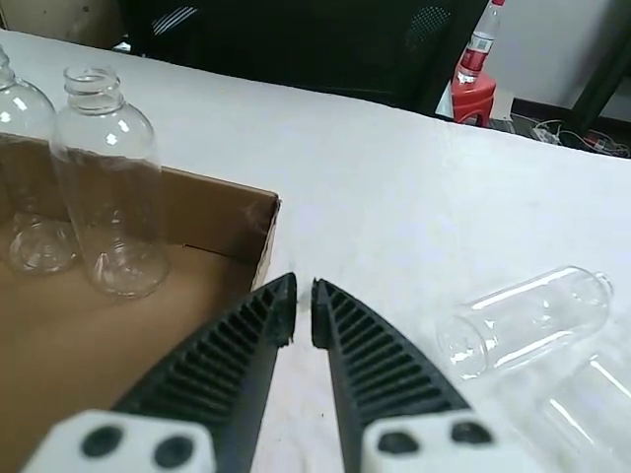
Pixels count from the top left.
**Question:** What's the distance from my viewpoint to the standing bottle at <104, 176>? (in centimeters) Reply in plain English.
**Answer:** In camera coordinates, the standing bottle at <104, 176> has a depth of 19 cm.

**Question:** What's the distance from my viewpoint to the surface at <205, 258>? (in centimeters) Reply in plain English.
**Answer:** In camera coordinates, the surface at <205, 258> has a depth of 27 cm.

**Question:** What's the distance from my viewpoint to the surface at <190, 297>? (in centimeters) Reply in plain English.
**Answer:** In camera coordinates, the surface at <190, 297> has a depth of 25 cm.

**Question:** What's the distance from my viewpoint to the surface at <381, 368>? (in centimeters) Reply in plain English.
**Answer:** In camera coordinates, the surface at <381, 368> has a depth of 10 cm.

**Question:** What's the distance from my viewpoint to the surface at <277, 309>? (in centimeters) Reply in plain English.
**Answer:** In camera coordinates, the surface at <277, 309> has a depth of 12 cm.

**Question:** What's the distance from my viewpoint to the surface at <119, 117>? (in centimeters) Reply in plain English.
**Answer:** In camera coordinates, the surface at <119, 117> has a depth of 19 cm.

